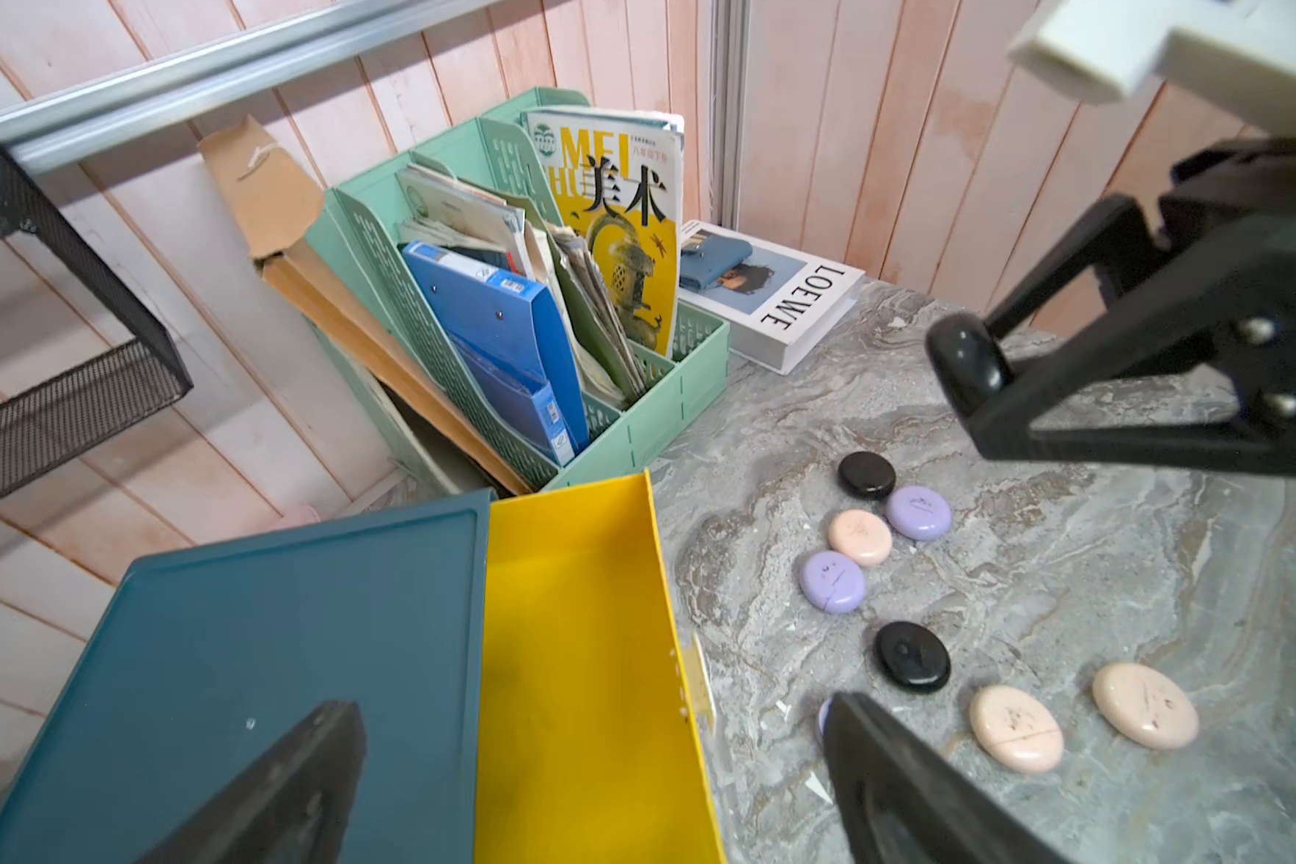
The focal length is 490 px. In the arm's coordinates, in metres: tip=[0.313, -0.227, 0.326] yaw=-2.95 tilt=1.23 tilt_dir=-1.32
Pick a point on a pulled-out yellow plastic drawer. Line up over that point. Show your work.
Pulled-out yellow plastic drawer: pixel (573, 592)
Spot straight below the gripper: (659, 829)
Offset right in the picture: about -0.039 m
Offset up in the picture: about 0.101 m
Picture right, in the arm's axes = (cos(yaw), sin(yaw)) = (cos(-2.95), sin(-2.95)) = (-0.982, -0.190)
Picture up, in the arm's axes = (-sin(yaw), cos(yaw)) = (0.190, -0.982)
Move = offset right * picture right + offset up * picture up = -0.039 * (-0.982, -0.190) + 0.101 * (0.190, -0.982) = (0.057, -0.092) m
Target = tip + move = (0.313, -0.227) + (0.057, -0.092) = (0.370, -0.319) m
Length of the move = sqrt(0.057^2 + (-0.092)^2) = 0.108 m
Lined up to begin with (within 0.02 m)? 0.108 >= 0.02, so no
